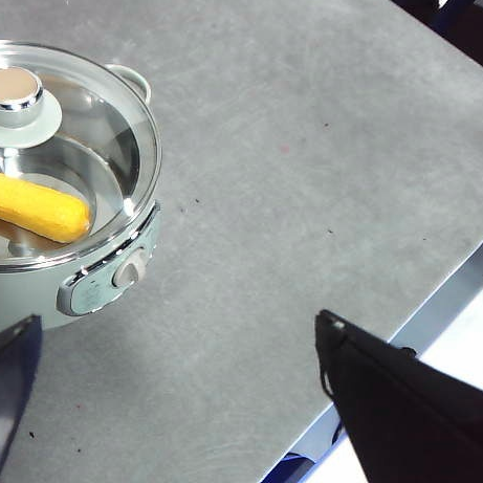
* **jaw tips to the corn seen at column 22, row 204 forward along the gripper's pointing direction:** 28.5 centimeters.
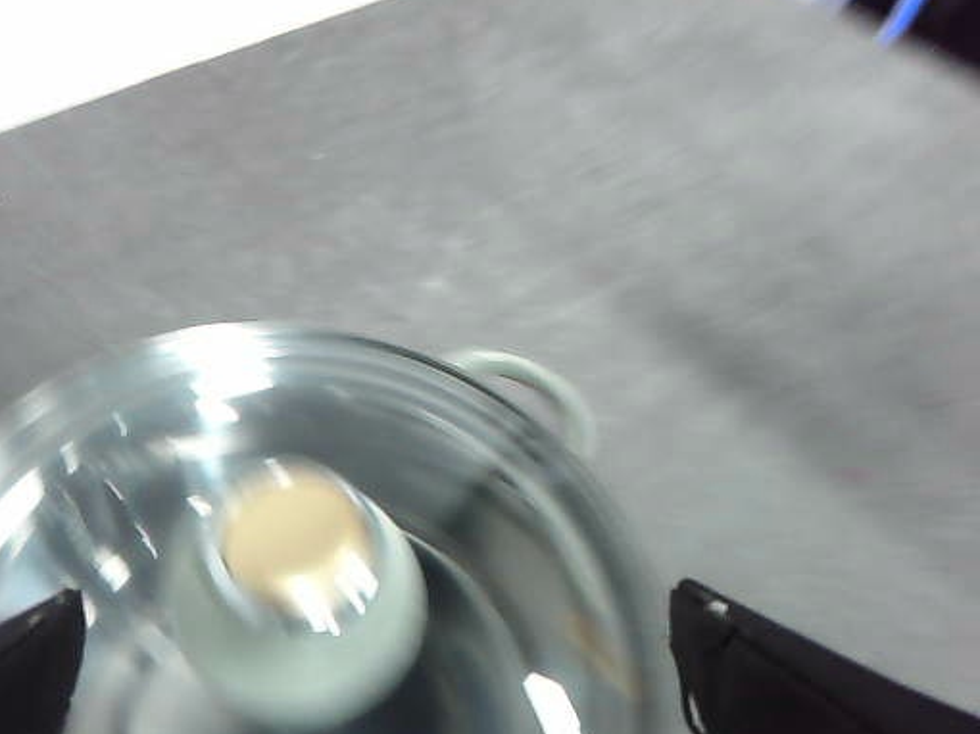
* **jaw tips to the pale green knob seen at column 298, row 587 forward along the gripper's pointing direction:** 7.9 centimeters.
